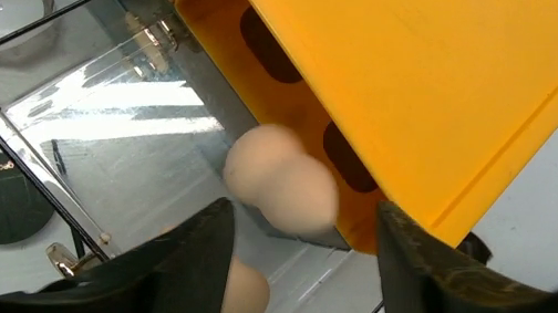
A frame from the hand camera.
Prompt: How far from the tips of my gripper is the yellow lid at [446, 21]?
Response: 11.6 centimetres

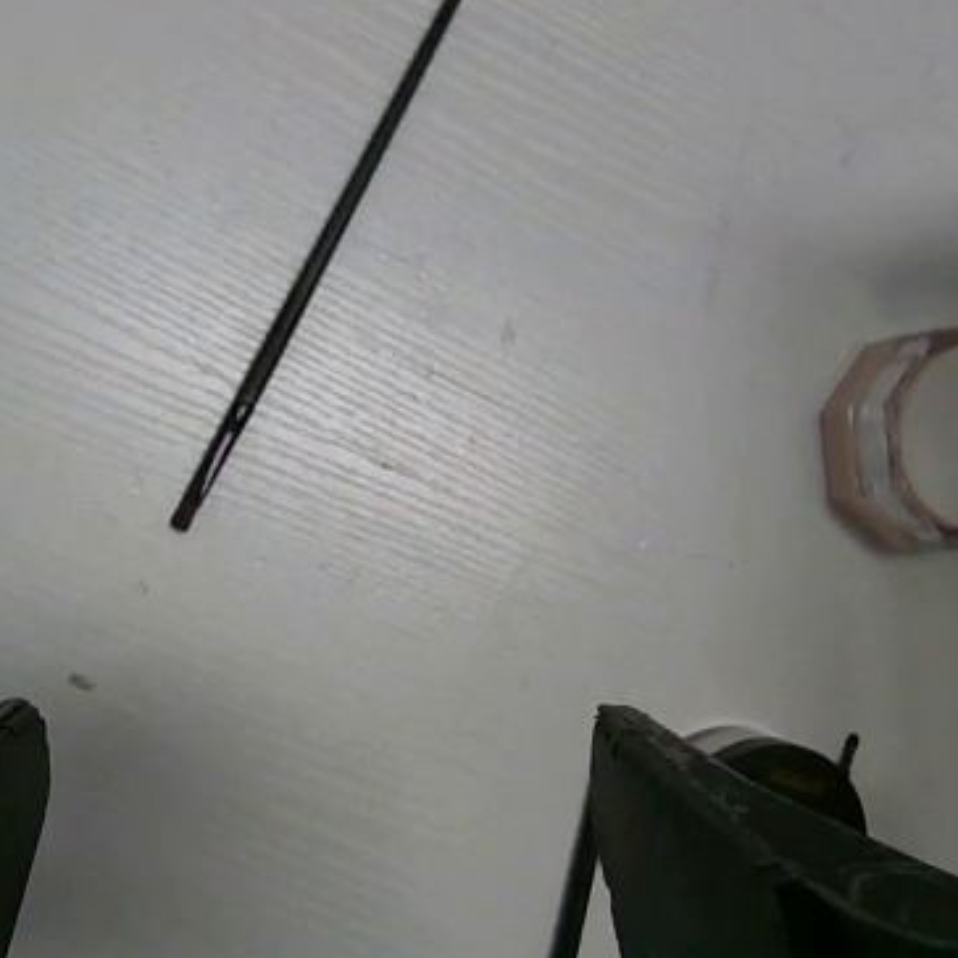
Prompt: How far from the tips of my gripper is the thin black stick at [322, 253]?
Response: 17.1 centimetres

